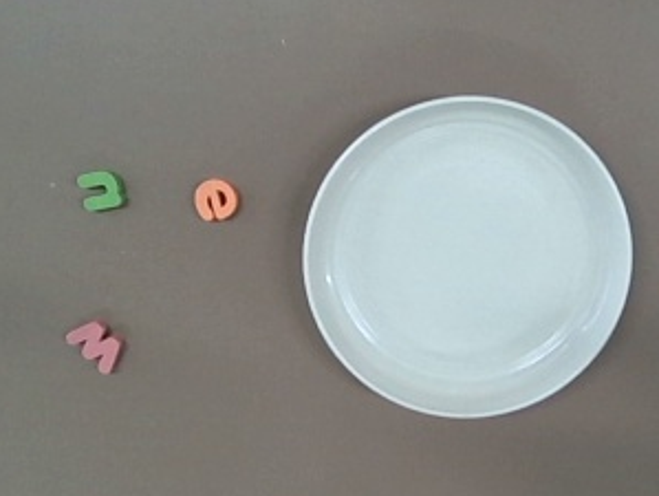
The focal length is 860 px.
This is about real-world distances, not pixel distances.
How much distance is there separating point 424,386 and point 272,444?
0.112 metres

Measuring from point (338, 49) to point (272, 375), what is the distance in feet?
0.696

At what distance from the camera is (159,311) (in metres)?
0.564

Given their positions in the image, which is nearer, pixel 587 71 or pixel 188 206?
pixel 587 71

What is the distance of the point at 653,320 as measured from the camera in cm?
52.6

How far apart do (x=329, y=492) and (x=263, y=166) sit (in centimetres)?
22.3

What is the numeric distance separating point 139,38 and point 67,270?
15.4cm

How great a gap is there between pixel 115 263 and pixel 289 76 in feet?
0.537

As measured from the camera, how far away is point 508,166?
0.512 meters

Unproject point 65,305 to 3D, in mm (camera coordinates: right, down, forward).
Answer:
(-169, 37, 570)

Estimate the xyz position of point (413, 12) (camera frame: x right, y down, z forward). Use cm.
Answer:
(5.0, -14.0, 50.9)

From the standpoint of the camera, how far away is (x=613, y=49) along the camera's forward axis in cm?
49.9

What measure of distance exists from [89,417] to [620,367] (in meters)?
0.352

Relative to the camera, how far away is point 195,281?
1.827 feet

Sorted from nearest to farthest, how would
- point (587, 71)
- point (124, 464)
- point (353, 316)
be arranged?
point (587, 71)
point (353, 316)
point (124, 464)

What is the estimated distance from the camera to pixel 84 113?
54.4 centimetres

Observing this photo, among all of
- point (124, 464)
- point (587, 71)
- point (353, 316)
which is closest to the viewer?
point (587, 71)

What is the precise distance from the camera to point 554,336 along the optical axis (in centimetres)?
52.8

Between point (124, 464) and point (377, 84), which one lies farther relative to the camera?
point (124, 464)

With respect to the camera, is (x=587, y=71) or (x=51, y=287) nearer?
(x=587, y=71)

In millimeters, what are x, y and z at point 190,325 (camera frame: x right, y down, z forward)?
(-89, 50, 563)

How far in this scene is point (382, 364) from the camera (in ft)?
1.771

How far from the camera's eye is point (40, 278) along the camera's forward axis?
568 millimetres
